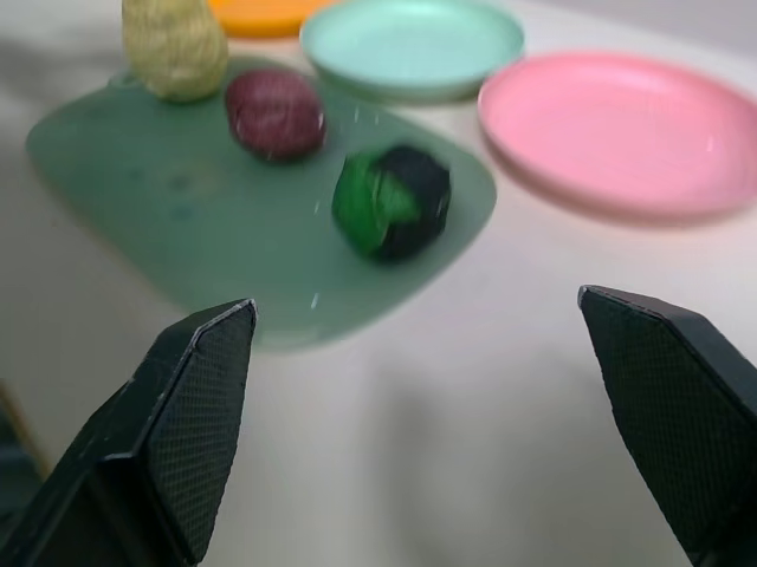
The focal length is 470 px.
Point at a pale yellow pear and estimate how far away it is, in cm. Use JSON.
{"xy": [174, 38], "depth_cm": 31.7}
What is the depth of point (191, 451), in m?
0.066
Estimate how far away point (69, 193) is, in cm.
29.2
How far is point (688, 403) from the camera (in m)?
0.068
